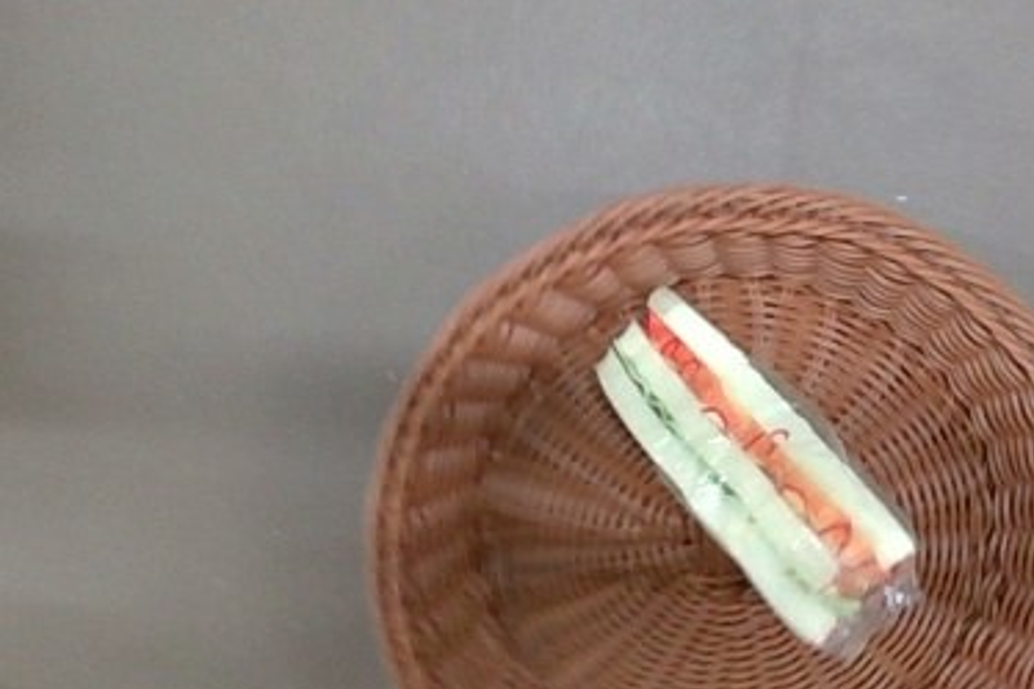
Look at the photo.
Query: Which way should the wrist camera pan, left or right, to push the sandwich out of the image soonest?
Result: left
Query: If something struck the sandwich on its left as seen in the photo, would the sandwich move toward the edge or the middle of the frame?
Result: the edge
